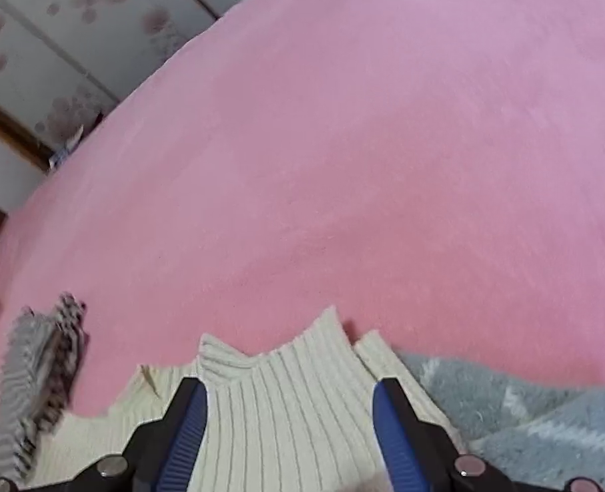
Q1. distance camera the point at (155, 262)
A1. about 0.430 m

Q2. The point at (112, 465) and the point at (155, 262): distance?
A2. about 0.380 m

Q3. Next: the point at (469, 88) or the point at (112, 465), which is closer to the camera?
A3. the point at (112, 465)

Q4. Find which of the point at (131, 34) and the point at (236, 59) lies farther from the camera.
A4. the point at (131, 34)

